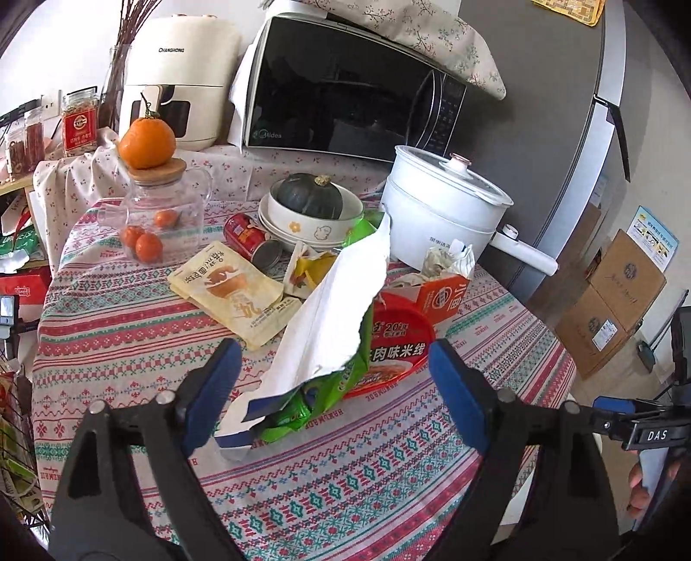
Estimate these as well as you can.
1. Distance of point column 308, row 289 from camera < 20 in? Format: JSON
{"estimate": true}
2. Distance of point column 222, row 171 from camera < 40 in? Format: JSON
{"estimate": true}
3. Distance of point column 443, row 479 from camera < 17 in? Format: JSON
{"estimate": true}
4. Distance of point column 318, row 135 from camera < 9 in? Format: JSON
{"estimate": false}
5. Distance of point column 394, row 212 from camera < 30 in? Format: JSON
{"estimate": true}
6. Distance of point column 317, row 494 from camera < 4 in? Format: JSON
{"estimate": false}
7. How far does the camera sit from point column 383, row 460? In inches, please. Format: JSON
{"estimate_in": 7.6}
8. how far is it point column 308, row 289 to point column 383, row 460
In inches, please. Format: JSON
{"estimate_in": 8.9}
